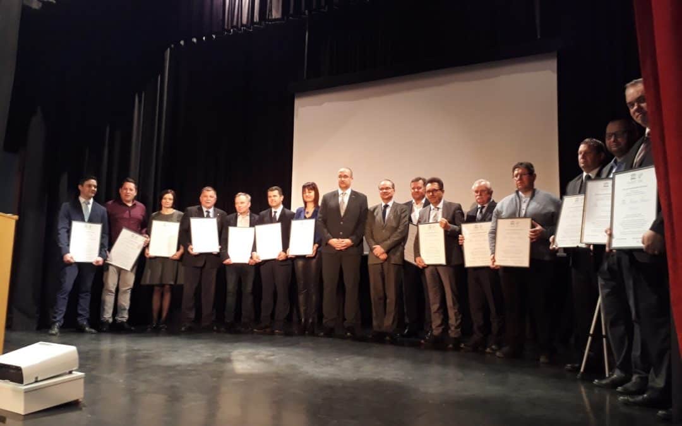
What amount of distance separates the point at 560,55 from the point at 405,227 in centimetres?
227

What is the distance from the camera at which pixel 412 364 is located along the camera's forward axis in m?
3.52

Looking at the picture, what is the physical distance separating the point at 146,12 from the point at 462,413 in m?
5.88

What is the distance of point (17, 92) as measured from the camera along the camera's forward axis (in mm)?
5289

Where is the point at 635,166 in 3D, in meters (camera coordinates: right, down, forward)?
(1.55, -0.24, 2.54)

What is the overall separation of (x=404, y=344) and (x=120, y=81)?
469 cm

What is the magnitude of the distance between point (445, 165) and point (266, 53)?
3228mm

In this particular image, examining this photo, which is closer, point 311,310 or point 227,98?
point 311,310

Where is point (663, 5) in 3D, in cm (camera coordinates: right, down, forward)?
(64, -41, 97)

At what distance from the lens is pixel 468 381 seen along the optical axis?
301 centimetres

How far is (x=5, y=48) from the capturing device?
12.2ft

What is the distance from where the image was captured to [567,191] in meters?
3.48

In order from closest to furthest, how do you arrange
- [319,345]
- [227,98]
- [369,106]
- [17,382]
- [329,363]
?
[17,382]
[329,363]
[319,345]
[369,106]
[227,98]

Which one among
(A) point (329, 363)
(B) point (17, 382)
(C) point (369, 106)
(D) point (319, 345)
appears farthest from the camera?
(C) point (369, 106)

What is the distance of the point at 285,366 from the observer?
334 centimetres

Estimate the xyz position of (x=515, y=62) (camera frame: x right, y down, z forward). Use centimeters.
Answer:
(180, -155, 498)

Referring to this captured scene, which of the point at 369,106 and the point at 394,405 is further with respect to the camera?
the point at 369,106

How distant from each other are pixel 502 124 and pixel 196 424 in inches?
164

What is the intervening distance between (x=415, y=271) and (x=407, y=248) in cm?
26

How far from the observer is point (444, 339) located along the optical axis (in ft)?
15.2

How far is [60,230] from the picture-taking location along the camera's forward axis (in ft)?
16.5

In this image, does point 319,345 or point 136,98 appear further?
point 136,98

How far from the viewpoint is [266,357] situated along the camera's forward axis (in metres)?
3.67
